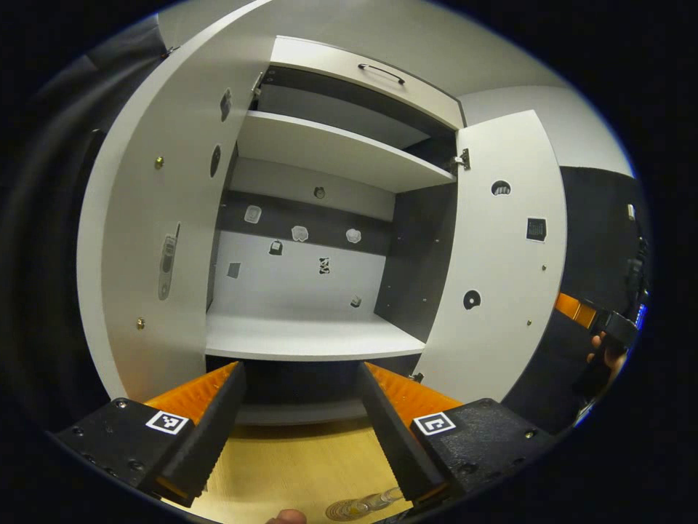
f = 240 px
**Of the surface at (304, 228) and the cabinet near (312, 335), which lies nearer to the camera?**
cabinet near (312, 335)

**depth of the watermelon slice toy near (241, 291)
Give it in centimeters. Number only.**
no watermelon slice toy visible

